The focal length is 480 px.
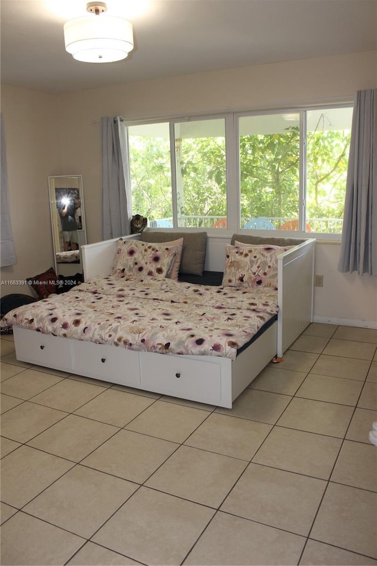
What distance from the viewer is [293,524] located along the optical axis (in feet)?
6.15

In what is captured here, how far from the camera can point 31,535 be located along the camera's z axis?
1.86 metres

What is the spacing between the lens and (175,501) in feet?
6.65

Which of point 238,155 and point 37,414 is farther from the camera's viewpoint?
point 238,155

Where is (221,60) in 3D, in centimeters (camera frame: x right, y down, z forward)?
(27, -182, 392)

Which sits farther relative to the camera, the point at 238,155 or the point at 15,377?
the point at 238,155

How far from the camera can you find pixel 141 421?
270cm

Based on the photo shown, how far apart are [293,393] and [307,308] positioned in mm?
1369

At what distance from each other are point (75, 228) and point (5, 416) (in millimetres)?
2772

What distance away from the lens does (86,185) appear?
5.20 m

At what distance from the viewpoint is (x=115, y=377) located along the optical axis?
3.16 m

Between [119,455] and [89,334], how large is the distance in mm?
984

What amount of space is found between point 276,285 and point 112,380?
1460 millimetres

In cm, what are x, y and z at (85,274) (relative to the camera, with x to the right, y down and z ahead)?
(-90, -8, 421)

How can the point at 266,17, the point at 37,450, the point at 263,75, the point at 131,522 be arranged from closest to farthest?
the point at 131,522, the point at 37,450, the point at 266,17, the point at 263,75

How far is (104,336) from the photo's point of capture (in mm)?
3094

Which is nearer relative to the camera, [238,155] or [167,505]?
[167,505]

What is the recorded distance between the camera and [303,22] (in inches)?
119

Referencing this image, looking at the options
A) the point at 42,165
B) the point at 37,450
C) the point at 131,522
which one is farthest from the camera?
the point at 42,165

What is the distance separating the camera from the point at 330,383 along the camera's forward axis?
3115 mm

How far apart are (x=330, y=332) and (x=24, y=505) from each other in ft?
9.36

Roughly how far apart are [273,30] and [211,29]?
418mm

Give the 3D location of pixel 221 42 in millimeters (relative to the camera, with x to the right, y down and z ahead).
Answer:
(234, -1723, 3436)
